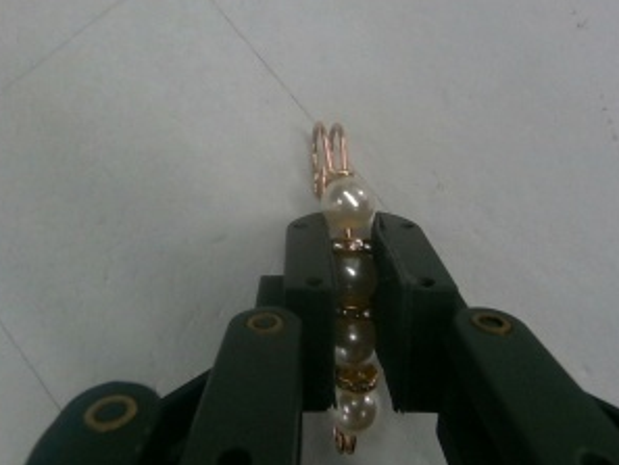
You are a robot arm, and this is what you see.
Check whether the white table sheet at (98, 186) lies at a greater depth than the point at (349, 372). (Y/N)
Y.
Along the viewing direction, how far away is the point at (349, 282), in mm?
88 millimeters.
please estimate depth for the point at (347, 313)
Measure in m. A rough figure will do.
0.09 meters.
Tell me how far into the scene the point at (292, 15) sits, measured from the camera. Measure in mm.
118 millimeters.
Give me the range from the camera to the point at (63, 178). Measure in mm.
116 millimeters.
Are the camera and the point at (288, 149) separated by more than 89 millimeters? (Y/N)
Y.
